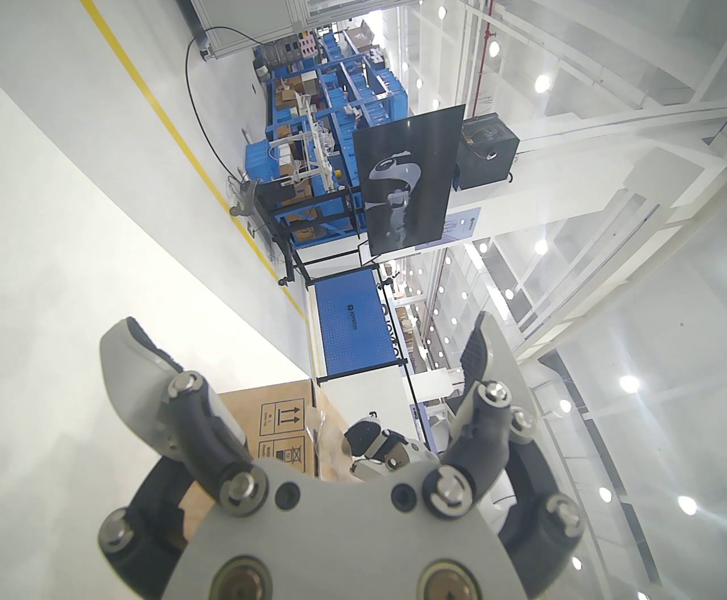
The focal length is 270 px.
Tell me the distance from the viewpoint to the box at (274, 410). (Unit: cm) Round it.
29 cm
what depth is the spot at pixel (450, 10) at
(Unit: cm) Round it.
400 cm
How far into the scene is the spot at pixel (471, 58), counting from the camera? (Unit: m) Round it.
4.12 m
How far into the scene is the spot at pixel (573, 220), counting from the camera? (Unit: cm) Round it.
400 cm
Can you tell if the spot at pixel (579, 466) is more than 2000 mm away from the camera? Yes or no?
Yes
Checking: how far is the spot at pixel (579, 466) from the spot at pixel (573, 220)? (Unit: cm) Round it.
411 cm
